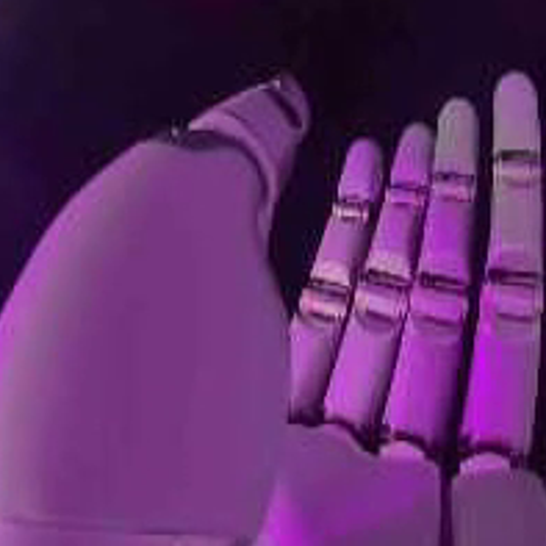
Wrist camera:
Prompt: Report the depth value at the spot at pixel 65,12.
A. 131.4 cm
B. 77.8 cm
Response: B.

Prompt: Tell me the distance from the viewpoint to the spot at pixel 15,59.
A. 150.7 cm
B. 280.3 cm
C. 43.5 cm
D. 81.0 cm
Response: D.

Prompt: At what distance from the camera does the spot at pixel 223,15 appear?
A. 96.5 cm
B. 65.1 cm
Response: B.

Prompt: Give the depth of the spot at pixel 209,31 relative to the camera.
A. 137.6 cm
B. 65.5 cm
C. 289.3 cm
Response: B.

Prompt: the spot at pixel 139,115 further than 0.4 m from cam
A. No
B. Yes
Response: B.

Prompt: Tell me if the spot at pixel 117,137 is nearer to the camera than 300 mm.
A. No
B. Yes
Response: A.

